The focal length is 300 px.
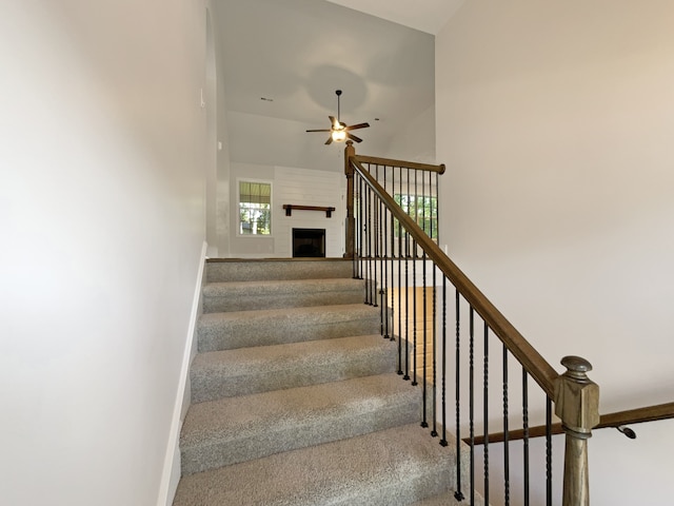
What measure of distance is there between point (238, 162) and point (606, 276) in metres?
6.91

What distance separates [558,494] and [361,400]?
1688mm

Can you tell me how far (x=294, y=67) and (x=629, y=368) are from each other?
17.1 ft

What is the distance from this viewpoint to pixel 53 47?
1.71 ft

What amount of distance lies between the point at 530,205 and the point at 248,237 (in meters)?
6.00

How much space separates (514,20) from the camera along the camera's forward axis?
239 cm

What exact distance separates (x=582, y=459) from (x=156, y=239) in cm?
150

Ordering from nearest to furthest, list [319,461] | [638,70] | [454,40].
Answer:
[319,461] → [638,70] → [454,40]

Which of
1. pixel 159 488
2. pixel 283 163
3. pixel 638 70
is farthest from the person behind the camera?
pixel 283 163

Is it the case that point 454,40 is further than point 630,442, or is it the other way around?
point 454,40

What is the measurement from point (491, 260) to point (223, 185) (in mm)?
4822

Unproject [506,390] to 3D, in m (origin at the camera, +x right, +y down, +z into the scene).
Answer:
(0.64, 0.52, 1.14)

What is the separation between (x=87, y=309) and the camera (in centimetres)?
64

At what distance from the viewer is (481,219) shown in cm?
270

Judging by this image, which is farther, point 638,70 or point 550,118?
point 550,118

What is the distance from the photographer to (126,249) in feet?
2.77

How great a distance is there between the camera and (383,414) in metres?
1.60

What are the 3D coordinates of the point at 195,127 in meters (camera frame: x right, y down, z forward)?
(-0.90, -0.80, 1.92)

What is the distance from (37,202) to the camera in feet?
1.60

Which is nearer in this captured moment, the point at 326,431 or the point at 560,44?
the point at 326,431

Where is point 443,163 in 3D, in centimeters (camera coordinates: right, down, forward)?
(112, -93, 317)

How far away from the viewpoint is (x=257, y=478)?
1258mm

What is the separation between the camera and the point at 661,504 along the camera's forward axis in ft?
5.16
